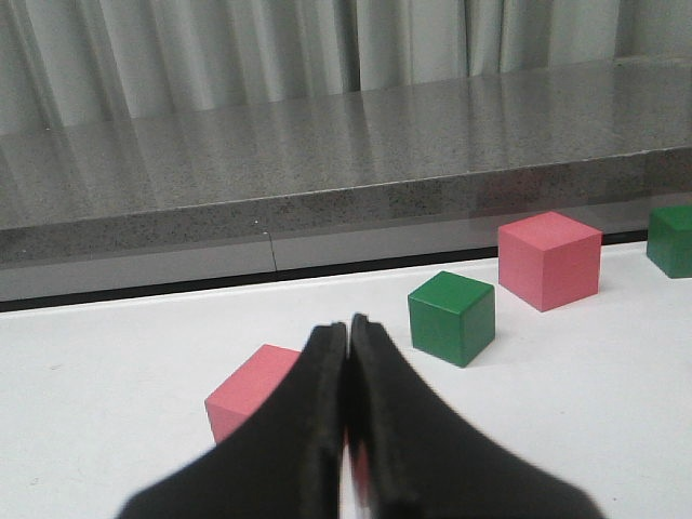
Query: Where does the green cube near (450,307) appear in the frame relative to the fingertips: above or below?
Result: Above
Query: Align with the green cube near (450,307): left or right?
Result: Right
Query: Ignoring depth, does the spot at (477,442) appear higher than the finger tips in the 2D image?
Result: No
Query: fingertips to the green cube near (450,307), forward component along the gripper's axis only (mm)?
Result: 251 mm
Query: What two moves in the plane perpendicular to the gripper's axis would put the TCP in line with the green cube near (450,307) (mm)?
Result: Right 80 mm, down 113 mm
